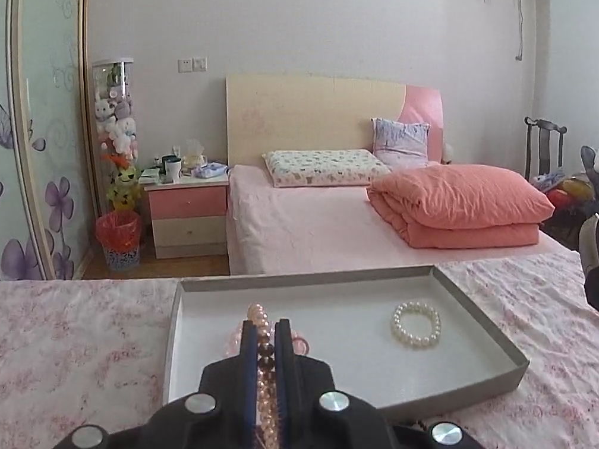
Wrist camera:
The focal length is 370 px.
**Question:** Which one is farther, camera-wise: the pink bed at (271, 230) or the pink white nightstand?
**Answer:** pink white nightstand

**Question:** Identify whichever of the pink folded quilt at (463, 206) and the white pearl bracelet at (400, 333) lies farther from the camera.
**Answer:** pink folded quilt

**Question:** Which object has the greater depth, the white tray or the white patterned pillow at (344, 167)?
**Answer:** white patterned pillow

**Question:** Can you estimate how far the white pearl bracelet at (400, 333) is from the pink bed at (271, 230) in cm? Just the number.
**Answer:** 104.7

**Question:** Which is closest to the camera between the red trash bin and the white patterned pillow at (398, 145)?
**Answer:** red trash bin

